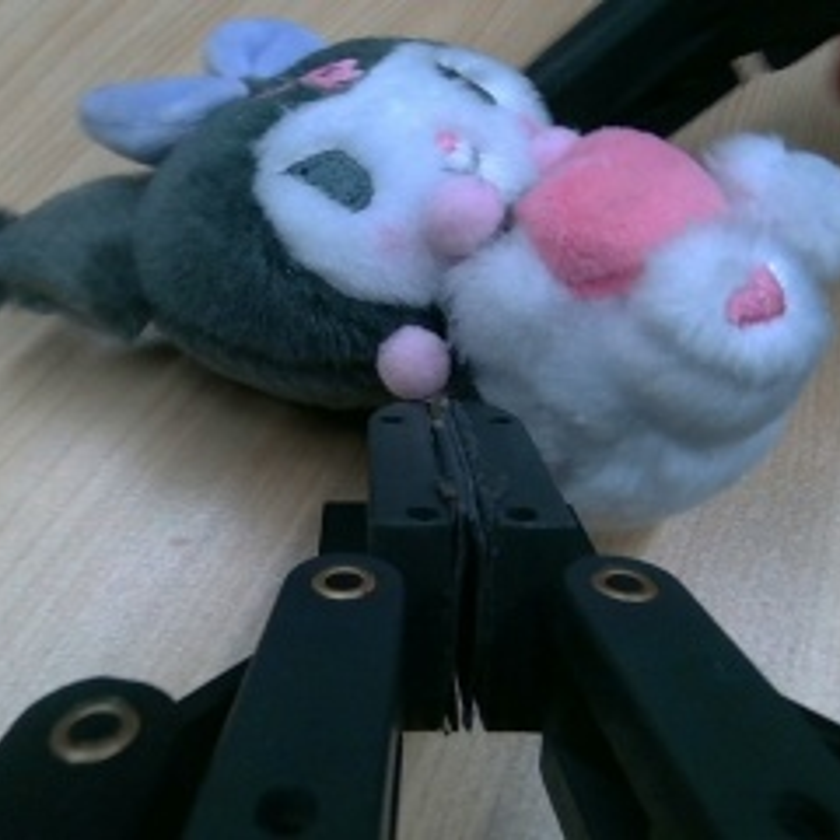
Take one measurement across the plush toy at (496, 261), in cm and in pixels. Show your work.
Physical size ≈ 11.4 cm
Edge pixels: (86, 121), (811, 370)
Size in the image = √((811 - 86)² + (370 - 121)²) = 767 px
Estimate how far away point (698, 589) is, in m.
0.120
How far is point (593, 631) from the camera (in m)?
0.063
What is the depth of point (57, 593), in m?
0.119
